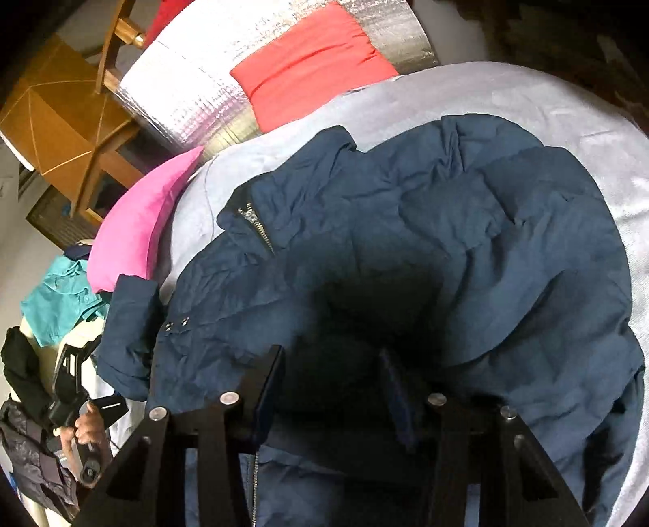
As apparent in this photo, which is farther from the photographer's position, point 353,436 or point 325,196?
point 325,196

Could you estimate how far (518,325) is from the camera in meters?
0.089

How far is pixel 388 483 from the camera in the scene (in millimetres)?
93

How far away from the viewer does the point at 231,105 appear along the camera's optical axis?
0.662 m

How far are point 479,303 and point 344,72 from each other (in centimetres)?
63.0

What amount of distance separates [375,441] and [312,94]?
0.671 metres

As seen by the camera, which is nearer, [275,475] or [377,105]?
[275,475]

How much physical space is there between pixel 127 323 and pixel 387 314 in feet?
1.095

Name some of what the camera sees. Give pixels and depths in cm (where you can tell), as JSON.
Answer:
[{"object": "zipper", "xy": [258, 227], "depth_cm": 23.6}, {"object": "navy jacket", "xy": [426, 251], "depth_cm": 13.0}, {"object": "red cushion", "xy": [308, 61]}]

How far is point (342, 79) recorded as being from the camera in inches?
17.84

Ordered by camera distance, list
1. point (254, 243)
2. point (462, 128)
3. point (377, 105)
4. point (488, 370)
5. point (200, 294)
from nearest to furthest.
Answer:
point (488, 370)
point (462, 128)
point (254, 243)
point (200, 294)
point (377, 105)

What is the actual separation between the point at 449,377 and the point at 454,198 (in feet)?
0.341

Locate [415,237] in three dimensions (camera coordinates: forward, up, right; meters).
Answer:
(0.140, 0.028, 0.051)

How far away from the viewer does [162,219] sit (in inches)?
18.11

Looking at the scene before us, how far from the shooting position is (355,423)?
11.8 cm

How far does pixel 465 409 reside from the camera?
0.067m

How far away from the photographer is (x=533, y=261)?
84mm

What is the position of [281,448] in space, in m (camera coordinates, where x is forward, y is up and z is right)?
(0.133, -0.105, -0.031)
